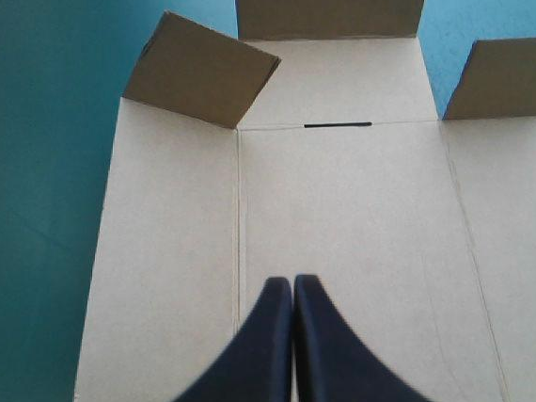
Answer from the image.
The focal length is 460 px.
Query: the brown board located at (196, 72) broader than 0.05m
(yes/no)
Result: yes
